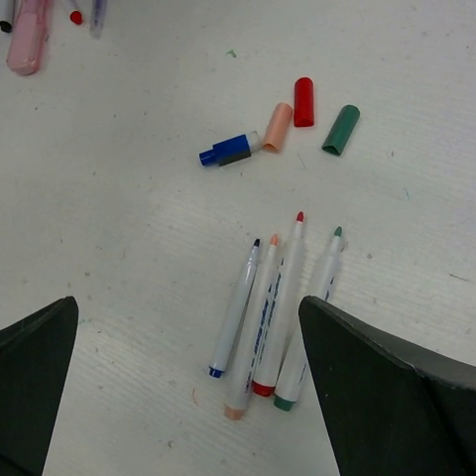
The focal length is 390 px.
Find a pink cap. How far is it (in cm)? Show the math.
Position in the image: (281, 118)
Opposite edges: (270, 150), (286, 103)
Size in pixels = √((286 - 270)² + (150 - 103)²) = 50 px
Physical size ≈ 3.2 cm
Distance from the camera = focal length × physical size / size in pixels = 390 × 3.2 / 50 = 25.0 cm
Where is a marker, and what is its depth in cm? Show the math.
Position in the image: (233, 319)
Opposite edges: (214, 376), (258, 239)
Size in pixels = √((258 - 214)² + (376 - 239)²) = 144 px
Physical size ≈ 8.8 cm
Distance from the camera = focal length × physical size / size in pixels = 390 × 8.8 / 144 = 23.8 cm
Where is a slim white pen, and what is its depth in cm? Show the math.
Position in the image: (239, 382)
Opposite edges: (232, 418), (273, 236)
Size in pixels = √((273 - 232)² + (418 - 236)²) = 187 px
Physical size ≈ 11.2 cm
Distance from the camera = focal length × physical size / size in pixels = 390 × 11.2 / 187 = 23.4 cm
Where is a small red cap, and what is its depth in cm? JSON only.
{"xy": [261, 391], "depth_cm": 22.6}
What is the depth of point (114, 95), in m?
0.295
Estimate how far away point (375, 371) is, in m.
0.089
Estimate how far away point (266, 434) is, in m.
0.226
